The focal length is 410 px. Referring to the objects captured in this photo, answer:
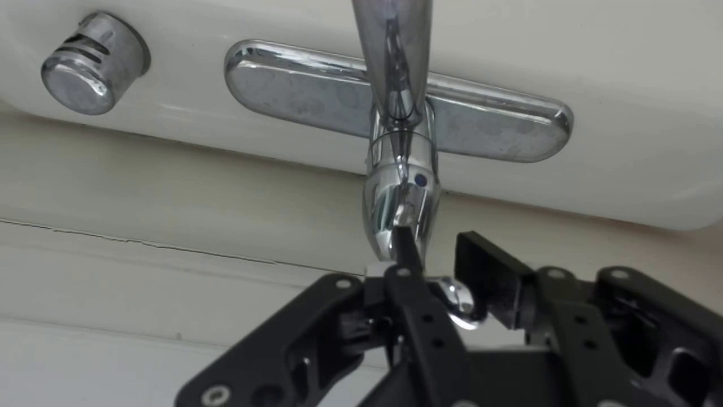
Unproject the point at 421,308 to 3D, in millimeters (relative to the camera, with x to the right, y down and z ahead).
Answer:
(14, 25, 100)

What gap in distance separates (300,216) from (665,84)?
290 mm

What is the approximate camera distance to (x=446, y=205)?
0.38 m

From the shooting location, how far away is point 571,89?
0.963 feet

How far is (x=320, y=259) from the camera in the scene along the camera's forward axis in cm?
34.4

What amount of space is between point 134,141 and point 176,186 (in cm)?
5.7

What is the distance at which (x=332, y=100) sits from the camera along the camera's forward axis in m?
0.31

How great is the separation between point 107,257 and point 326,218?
0.565ft

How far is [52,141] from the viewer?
352 mm

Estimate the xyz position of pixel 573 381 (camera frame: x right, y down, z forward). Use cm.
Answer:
(3.8, 3.1, 7.5)

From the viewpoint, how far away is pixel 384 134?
0.26 metres

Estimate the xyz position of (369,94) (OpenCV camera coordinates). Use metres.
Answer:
(0.004, -0.081, 0.302)

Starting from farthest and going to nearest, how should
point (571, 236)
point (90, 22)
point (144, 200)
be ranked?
1. point (571, 236)
2. point (144, 200)
3. point (90, 22)

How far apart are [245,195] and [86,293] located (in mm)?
136

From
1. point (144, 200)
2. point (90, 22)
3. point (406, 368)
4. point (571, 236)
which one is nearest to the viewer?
point (406, 368)

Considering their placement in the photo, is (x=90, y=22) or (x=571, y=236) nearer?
(x=90, y=22)

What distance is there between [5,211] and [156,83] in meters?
0.16

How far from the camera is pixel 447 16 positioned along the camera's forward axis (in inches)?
10.86

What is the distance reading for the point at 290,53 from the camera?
29.4 cm

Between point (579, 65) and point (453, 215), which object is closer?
point (579, 65)

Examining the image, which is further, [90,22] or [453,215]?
[453,215]

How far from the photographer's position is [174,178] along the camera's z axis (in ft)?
1.16

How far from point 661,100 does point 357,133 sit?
22.0 centimetres
